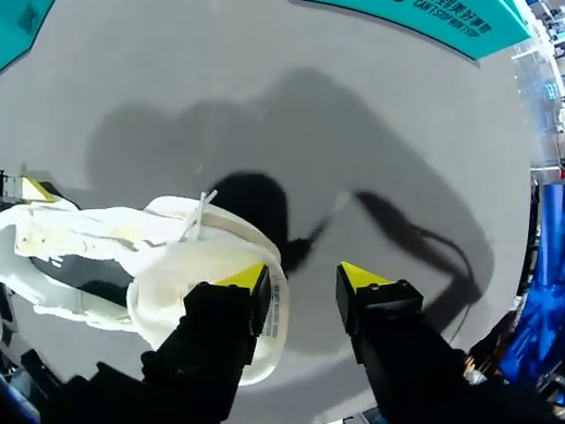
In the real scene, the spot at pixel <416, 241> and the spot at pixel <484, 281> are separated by 0.243 m, point to point.
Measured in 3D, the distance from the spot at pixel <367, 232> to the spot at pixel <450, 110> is 0.212 m.
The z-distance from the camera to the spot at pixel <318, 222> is 0.213 m.
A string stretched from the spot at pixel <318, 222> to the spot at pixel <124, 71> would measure 0.249 m.
